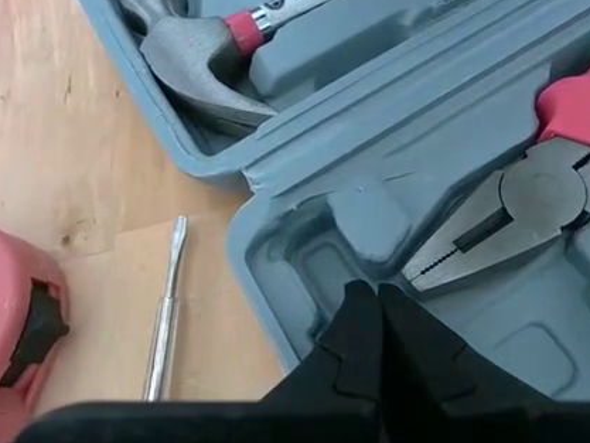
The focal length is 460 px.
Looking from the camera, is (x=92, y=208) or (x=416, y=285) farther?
(x=92, y=208)

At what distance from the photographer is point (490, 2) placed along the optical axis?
12.2cm

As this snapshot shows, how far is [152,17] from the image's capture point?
0.146 meters

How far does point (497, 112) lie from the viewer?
11.4cm

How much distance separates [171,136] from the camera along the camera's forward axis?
0.122 metres

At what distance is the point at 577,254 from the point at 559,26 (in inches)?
2.46

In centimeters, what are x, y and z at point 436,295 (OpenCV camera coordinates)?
(3.4, 1.8, 10.8)

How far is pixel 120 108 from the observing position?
0.165 meters

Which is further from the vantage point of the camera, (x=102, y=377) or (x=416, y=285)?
(x=102, y=377)

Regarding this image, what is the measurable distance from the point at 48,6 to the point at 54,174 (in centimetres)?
8.0

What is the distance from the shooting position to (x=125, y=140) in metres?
0.159

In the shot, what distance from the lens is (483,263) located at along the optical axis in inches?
4.04

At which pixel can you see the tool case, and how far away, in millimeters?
[351,153], 113 millimeters

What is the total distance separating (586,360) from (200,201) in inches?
4.44

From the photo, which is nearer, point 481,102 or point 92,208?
point 481,102

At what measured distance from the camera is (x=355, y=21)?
0.453 feet

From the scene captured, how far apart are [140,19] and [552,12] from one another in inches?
4.77

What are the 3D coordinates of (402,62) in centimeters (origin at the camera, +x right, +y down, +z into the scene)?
(2.9, -4.2, 11.9)
